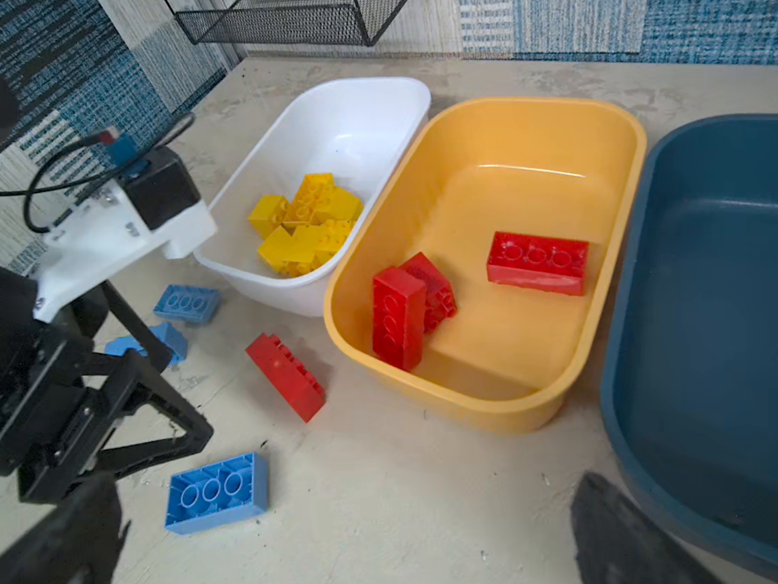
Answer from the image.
- In standard image coordinates, is the x value of the blue brick at 216,494 greater than half the image width?
A) yes
B) no
- B
- Splitting the photo down the middle, which half would be wrong to throw away if the blue brick at 216,494 is needed, left or right?
A) right
B) left
- B
- To slide the orange tub at 515,165 toward the centre of the photo, which side of it should you push on, left or right?
A) left
B) right
- B
